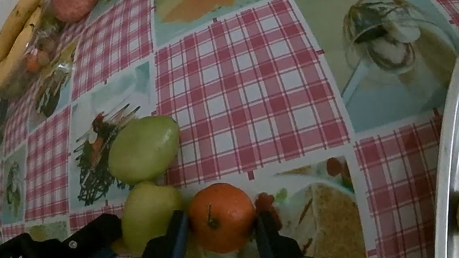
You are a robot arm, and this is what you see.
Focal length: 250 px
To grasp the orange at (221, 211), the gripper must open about 3 centimeters.
